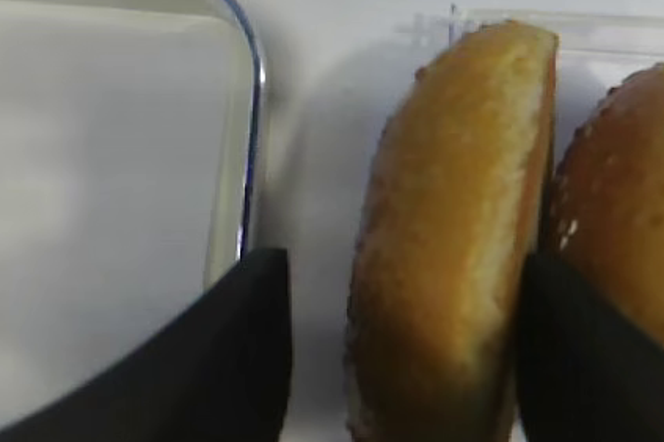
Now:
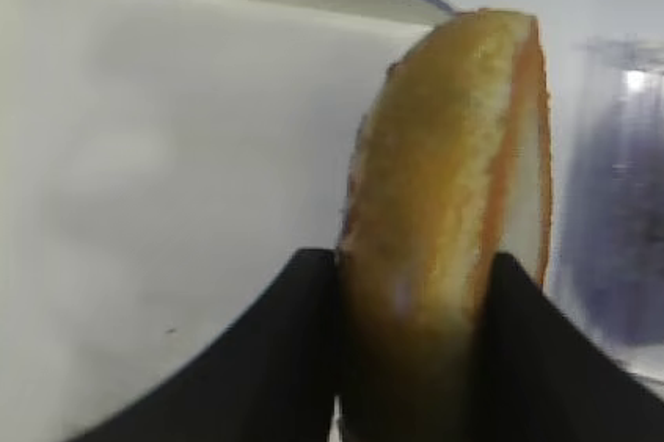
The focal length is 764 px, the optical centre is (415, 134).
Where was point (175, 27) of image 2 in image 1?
out of view
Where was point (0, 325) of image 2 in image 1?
out of view
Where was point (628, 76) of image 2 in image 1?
hidden
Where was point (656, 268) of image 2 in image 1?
hidden
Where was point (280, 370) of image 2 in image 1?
on the gripper
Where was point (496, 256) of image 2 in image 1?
on the gripper
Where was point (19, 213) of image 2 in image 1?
out of view
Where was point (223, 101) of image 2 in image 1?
out of view
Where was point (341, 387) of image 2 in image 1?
on the gripper
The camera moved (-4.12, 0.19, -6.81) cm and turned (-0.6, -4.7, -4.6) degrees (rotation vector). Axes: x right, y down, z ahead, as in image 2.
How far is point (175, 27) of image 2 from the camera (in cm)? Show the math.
Match in image 1: out of view, so can't triangulate
Depth ≈ 33.0 cm
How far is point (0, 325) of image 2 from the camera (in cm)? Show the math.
Match in image 1: out of view, so can't triangulate
Depth ≈ 36.7 cm
